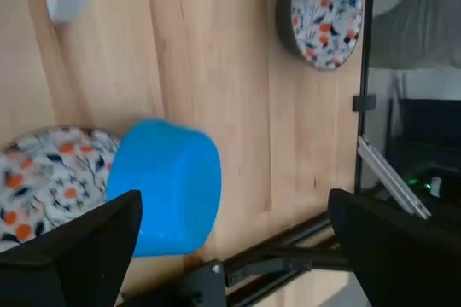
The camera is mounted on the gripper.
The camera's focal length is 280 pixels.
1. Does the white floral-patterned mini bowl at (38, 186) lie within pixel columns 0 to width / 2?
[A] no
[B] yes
B
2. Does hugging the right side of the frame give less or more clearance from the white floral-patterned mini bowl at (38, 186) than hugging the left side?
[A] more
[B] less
A
